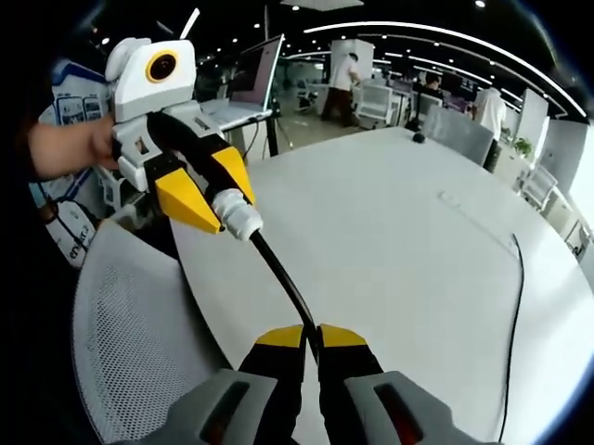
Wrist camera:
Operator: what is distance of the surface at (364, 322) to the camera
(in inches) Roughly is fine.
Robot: 9 in
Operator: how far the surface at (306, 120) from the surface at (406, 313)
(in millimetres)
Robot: 3862 mm
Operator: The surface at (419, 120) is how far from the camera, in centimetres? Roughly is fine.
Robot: 184 cm
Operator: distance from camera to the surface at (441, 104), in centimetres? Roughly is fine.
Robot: 153 cm
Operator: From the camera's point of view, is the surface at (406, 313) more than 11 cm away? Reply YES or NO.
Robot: YES
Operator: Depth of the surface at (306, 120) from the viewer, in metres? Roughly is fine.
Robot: 3.38 m
